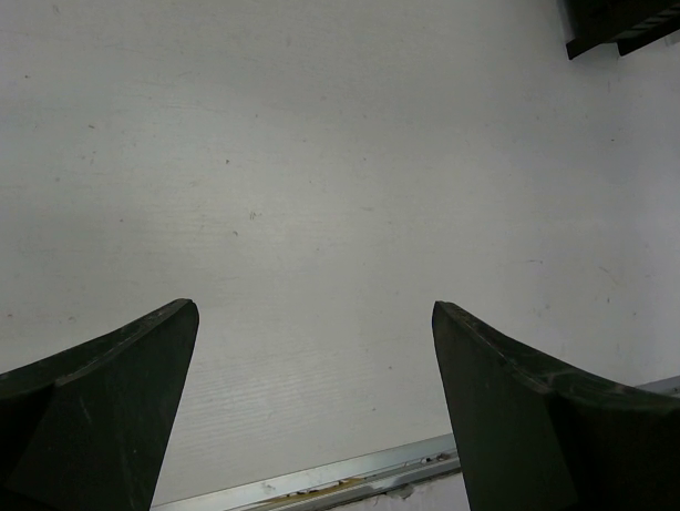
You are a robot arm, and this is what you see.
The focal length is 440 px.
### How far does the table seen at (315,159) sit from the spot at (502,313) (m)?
Around 0.242 m.

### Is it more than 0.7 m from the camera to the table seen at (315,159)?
No.

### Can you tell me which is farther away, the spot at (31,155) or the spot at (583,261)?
The spot at (583,261).

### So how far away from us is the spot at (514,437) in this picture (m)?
Around 0.086 m.

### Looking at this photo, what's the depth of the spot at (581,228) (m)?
Around 0.500 m.

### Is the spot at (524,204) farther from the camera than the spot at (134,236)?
Yes.

